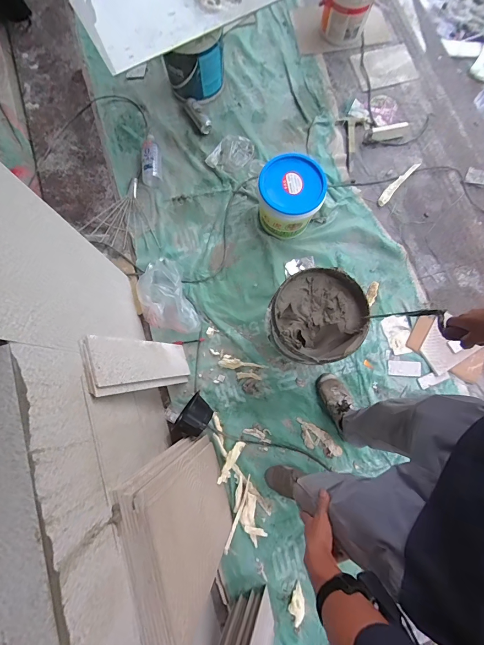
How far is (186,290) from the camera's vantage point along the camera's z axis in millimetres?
1504

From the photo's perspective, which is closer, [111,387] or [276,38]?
[111,387]

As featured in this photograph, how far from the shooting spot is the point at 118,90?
5.031ft

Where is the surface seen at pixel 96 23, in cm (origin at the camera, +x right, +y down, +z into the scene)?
(-50.1, -102.9, 108.8)

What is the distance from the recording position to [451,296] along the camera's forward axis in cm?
142.7

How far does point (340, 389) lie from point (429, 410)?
0.72m

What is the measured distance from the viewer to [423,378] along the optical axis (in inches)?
53.70

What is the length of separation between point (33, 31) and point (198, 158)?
99.5 cm

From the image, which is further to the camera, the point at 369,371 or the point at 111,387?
the point at 369,371

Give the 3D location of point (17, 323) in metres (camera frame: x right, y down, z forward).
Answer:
(-0.391, 0.003, 0.557)

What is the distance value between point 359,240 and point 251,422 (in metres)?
0.97

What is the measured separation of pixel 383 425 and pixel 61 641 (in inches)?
32.63

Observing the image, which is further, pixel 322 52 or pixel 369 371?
pixel 322 52

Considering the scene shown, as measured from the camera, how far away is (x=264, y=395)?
1.40m

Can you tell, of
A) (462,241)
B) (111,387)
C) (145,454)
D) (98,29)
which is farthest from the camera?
(462,241)

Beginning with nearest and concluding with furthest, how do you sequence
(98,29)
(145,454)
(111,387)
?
1. (111,387)
2. (145,454)
3. (98,29)

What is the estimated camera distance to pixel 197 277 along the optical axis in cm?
149.1

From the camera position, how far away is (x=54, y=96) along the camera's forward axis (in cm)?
151.0

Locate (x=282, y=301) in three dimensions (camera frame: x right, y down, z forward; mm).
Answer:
(140, -72, 1110)

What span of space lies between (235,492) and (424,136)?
192.2 centimetres

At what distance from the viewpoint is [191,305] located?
1453 millimetres

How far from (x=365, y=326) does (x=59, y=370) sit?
889mm

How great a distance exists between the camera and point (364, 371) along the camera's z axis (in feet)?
4.55
